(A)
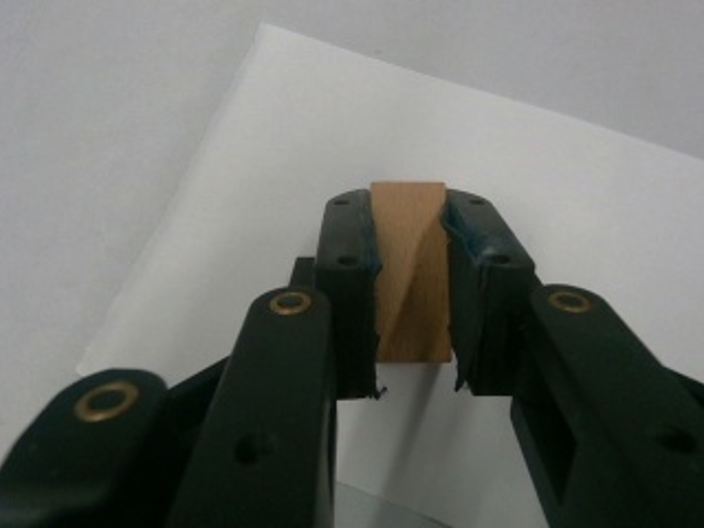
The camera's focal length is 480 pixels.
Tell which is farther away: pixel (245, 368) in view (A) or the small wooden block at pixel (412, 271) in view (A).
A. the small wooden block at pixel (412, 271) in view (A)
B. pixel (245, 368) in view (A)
A. the small wooden block at pixel (412, 271) in view (A)
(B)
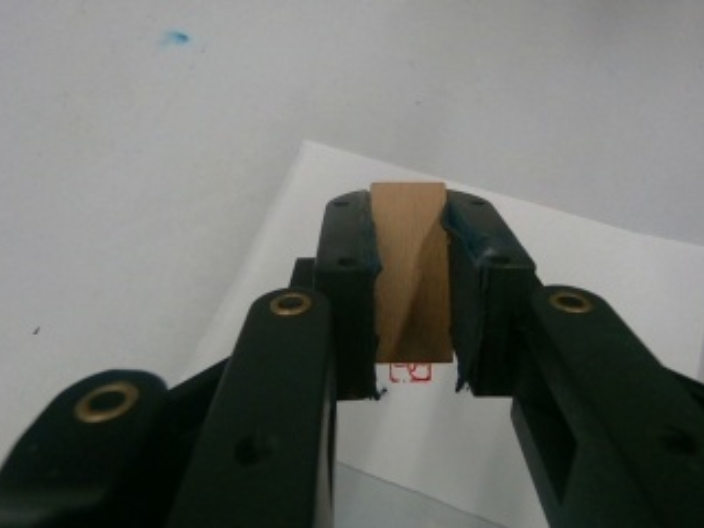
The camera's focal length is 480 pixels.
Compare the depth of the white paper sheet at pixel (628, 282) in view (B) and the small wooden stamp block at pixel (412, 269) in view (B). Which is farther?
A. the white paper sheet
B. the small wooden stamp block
A. the white paper sheet
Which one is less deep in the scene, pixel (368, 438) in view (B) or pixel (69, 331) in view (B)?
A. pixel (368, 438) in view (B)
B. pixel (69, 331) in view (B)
A. pixel (368, 438) in view (B)
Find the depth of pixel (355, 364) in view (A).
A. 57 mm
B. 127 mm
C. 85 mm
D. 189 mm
C. 85 mm
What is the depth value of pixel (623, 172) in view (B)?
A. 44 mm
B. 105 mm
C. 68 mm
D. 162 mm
D. 162 mm
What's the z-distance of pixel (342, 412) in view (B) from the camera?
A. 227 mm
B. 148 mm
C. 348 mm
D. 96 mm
B. 148 mm
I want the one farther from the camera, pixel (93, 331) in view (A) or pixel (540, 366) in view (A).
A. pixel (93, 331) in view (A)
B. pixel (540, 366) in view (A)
A. pixel (93, 331) in view (A)
